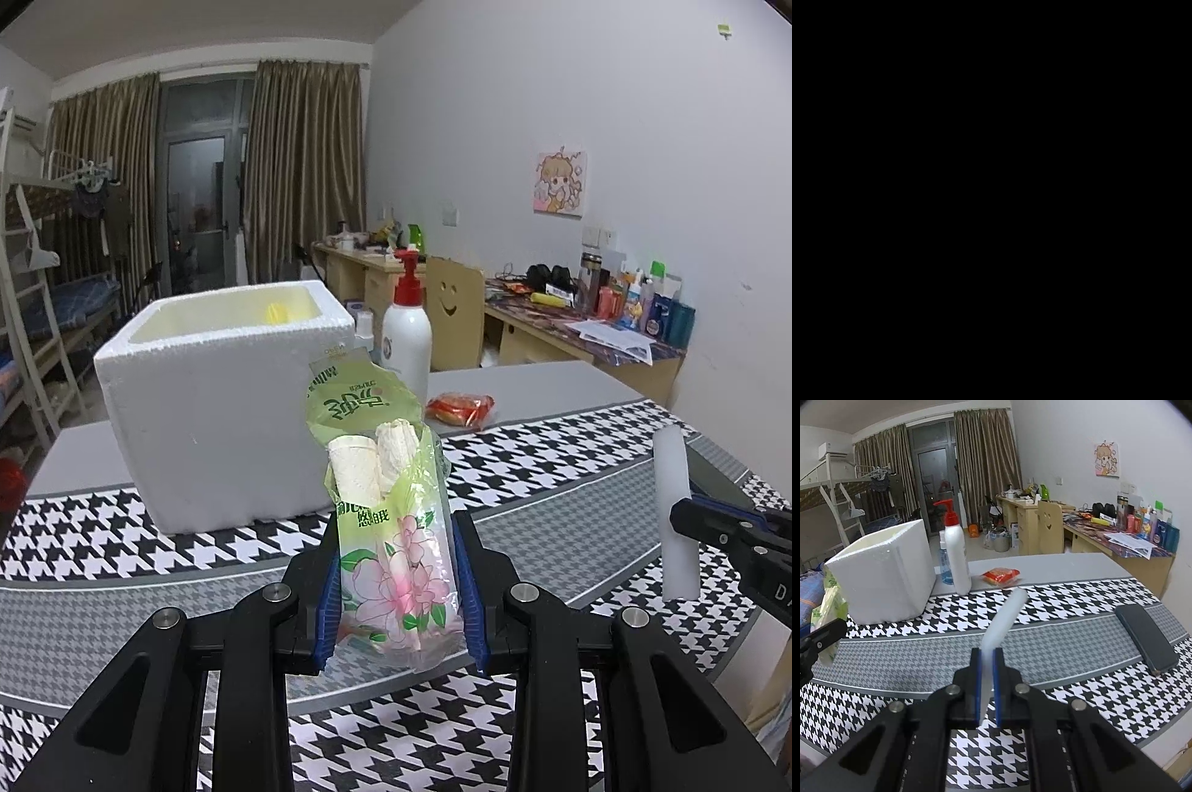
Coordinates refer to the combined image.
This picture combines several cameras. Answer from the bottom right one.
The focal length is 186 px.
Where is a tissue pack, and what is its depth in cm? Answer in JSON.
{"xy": [830, 605], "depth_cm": 12.8}
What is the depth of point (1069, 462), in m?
1.362
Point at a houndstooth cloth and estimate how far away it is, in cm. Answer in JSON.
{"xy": [1043, 641], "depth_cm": 27.2}
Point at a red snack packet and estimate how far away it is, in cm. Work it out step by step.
Location: (1001, 576)
Endpoints: (983, 579), (1019, 572)
Span in pixels = √((1019 − 983)² + (579 − 572)²) = 37 px
Actual span ≈ 8.6 cm
Distance = focal length × actual span / span in pixels = 186 × 8.6 / 37 = 43.2 cm
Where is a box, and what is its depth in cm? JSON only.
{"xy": [886, 575], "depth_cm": 27.3}
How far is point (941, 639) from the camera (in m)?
0.297
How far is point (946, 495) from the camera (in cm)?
328.4
